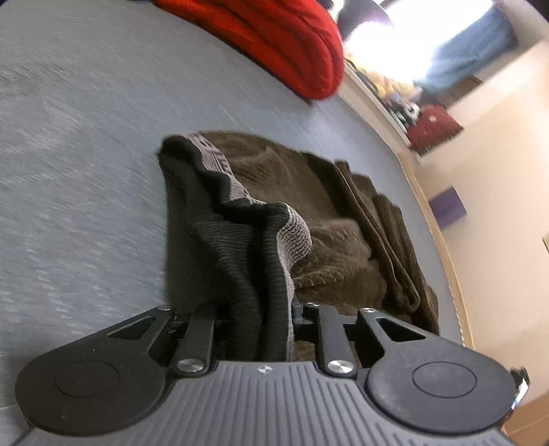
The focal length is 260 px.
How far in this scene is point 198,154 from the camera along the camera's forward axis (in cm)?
18.6

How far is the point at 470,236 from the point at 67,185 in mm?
1777

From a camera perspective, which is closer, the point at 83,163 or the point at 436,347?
the point at 436,347

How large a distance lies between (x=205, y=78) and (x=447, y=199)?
148.7 cm

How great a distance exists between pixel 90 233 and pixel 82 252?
15 millimetres

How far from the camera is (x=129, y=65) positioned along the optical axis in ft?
0.798

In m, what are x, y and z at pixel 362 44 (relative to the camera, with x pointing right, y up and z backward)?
(0.587, 1.161, -1.214)

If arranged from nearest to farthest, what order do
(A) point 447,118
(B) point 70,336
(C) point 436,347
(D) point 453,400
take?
(D) point 453,400 → (C) point 436,347 → (B) point 70,336 → (A) point 447,118

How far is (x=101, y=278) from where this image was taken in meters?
0.136

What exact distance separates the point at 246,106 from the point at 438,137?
149.0cm

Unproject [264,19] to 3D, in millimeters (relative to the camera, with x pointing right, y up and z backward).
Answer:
(-10, 551, -502)

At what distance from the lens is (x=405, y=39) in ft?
3.962

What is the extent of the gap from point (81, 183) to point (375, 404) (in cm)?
20.9

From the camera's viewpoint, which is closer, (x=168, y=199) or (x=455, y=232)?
(x=168, y=199)

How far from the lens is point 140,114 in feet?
0.727

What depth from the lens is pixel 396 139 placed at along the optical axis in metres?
1.385

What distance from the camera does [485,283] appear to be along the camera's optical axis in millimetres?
1062

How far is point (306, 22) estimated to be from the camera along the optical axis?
1.602 ft

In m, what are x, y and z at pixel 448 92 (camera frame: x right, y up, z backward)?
(1.407, 1.074, -1.419)

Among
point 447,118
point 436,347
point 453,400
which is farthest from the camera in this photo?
point 447,118

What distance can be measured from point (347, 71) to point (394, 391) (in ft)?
4.630

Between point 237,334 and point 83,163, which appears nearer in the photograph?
point 237,334

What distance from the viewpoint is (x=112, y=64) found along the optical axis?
223 mm
